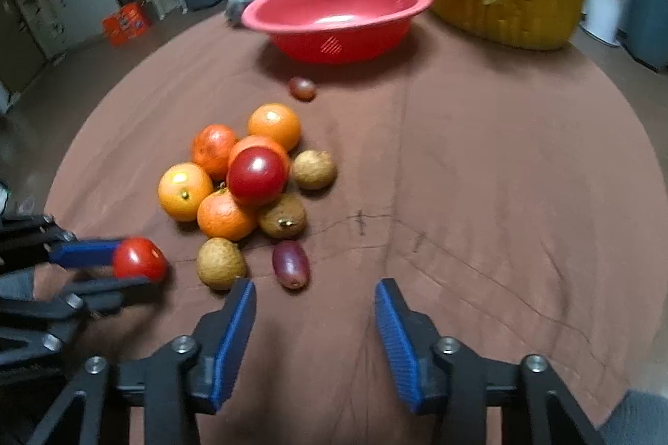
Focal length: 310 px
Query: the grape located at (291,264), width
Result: Approximately 1.9 cm.
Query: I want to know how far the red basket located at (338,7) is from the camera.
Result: Approximately 33.8 cm.
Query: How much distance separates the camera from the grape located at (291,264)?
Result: Approximately 15.5 cm.
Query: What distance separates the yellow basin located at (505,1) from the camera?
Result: Approximately 22.4 cm.
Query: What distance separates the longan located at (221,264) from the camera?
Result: Approximately 15.2 cm.
